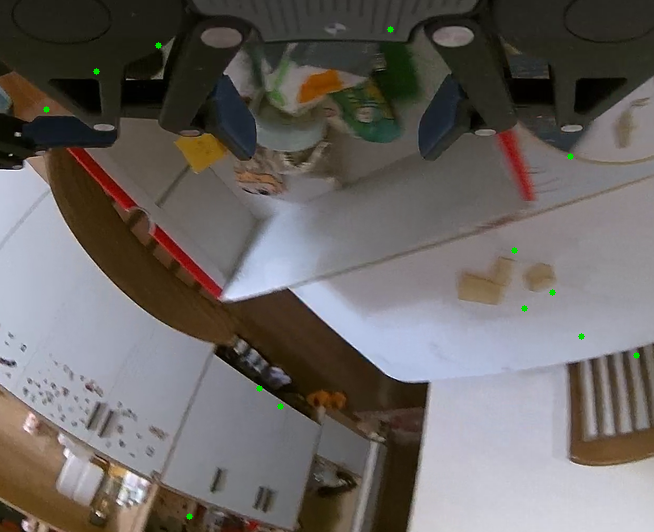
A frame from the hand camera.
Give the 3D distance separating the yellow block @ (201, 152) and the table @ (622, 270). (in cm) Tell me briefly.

About 44.2 centimetres, straight-line.

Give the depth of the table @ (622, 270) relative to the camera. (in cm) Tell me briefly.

Estimated at 35.4 centimetres.

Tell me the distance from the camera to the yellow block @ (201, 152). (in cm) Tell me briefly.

The depth is 28.1 centimetres.

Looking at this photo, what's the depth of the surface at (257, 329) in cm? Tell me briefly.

Its depth is about 222.3 centimetres.

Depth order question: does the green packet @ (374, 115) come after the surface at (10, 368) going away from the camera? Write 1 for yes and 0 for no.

0

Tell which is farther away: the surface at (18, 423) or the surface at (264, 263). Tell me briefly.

It's the surface at (18, 423).

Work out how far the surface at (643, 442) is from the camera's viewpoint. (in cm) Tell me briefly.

It's roughly 72.1 centimetres from the lens.

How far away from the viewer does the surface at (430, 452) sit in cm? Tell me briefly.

123.1 centimetres, roughly.

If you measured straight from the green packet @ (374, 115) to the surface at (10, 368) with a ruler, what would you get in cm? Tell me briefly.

My estimate is 176.0 centimetres.

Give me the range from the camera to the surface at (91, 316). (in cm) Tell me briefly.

The depth is 160.7 centimetres.

